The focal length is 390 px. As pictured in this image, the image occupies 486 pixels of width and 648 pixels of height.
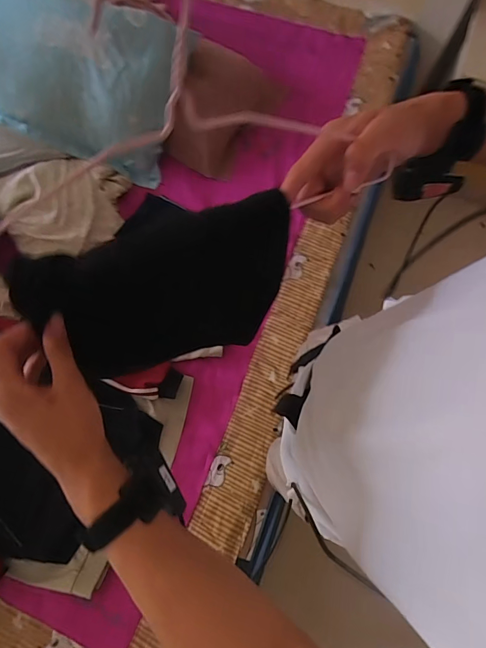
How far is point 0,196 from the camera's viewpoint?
1.053 metres

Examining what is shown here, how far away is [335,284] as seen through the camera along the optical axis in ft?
3.855

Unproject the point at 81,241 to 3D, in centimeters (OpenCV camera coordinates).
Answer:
(-47.1, -23.7, 111.1)

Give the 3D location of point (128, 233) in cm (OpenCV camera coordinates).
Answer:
(-34.2, -26.6, 114.5)

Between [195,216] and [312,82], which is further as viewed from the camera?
[312,82]

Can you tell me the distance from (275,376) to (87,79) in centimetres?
97.9

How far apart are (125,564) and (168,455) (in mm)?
743

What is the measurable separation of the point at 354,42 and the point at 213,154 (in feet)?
2.372

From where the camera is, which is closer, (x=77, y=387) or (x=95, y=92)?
(x=77, y=387)

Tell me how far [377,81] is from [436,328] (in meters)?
1.433

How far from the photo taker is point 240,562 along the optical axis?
2.992 ft

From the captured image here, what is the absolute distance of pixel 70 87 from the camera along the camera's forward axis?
108.8 cm

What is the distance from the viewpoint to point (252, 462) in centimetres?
98.3

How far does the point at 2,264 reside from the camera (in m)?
1.045

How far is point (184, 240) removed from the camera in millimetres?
1225

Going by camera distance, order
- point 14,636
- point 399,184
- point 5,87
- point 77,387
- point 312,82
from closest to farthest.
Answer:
point 77,387, point 399,184, point 14,636, point 5,87, point 312,82

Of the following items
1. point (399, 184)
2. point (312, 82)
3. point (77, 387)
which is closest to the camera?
point (77, 387)

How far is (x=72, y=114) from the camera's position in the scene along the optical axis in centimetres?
112.6

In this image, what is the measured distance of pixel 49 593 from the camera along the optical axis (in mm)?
830

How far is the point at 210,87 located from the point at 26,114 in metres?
0.566

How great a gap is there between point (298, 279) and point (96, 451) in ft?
3.074

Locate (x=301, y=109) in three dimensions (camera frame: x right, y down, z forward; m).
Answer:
(0.207, -0.776, 1.473)
